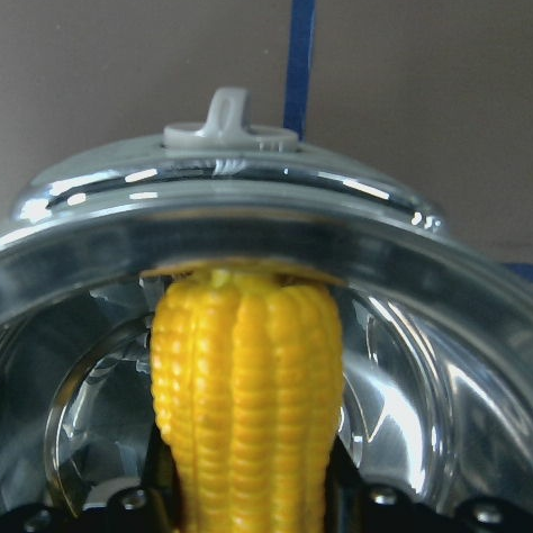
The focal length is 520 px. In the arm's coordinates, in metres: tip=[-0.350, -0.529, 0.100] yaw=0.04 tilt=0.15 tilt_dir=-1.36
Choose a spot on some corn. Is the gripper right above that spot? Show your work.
Corn: at (246, 348)
Where the gripper would land: (241, 451)
Offset right in the image ≈ -0.002 m
Offset up in the image ≈ 0.047 m
Image right, in the arm's axes = (cos(yaw), sin(yaw)) = (cos(0.04), sin(0.04)) = (0.999, 0.040)
Image up, in the arm's axes = (-sin(yaw), cos(yaw)) = (-0.040, 0.999)
Move = offset right × image right + offset up × image up = -0.002 × (0.999, 0.040) + 0.047 × (-0.040, 0.999) = (-0.004, 0.047) m
New position = tip + move = (-0.350, -0.529) + (-0.004, 0.047) = (-0.354, -0.482) m
Length of the move = √((-0.004)² + 0.047²) = 0.047 m
Lined up (within 0.02 m)? 0.047 ≥ 0.02, so no
